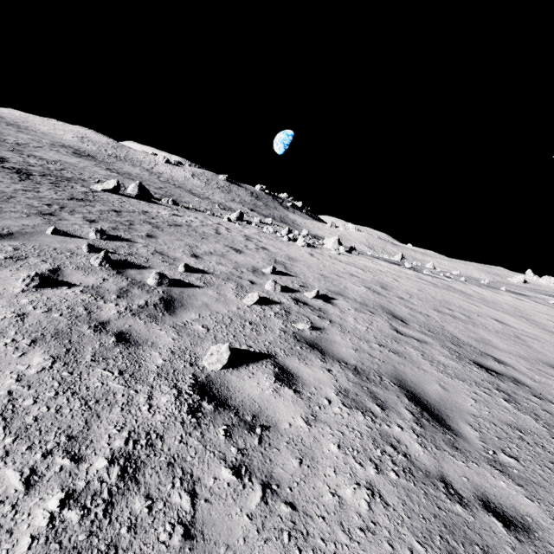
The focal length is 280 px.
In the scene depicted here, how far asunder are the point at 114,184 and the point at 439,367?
2351cm

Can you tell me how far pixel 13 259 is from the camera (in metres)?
4.73

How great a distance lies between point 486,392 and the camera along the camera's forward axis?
15.3 feet

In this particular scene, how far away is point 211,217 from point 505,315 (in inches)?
883

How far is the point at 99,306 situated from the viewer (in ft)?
12.9

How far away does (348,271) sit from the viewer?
42.4 feet

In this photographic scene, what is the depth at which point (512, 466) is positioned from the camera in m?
3.06

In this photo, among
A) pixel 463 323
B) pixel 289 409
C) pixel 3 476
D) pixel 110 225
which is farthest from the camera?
pixel 110 225

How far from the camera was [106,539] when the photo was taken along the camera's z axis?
1.53 meters

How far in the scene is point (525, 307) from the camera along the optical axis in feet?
45.3

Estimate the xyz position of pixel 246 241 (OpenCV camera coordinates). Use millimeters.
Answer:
(-1595, -1819, 14375)

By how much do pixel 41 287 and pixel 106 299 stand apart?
0.88m

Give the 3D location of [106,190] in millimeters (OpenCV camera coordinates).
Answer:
(-12550, -6355, 20438)

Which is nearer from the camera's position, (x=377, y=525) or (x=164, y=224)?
(x=377, y=525)

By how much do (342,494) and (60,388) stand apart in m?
2.52

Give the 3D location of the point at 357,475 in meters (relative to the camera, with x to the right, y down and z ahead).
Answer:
(0.69, 1.70, 2.38)

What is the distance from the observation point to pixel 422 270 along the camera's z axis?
20.2 metres

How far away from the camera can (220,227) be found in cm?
1858

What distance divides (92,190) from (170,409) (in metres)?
21.6

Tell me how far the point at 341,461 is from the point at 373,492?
0.32m

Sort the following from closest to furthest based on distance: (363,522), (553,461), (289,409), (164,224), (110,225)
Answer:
1. (363,522)
2. (289,409)
3. (553,461)
4. (110,225)
5. (164,224)

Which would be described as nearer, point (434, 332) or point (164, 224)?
point (434, 332)

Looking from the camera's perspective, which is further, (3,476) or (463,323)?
(463,323)
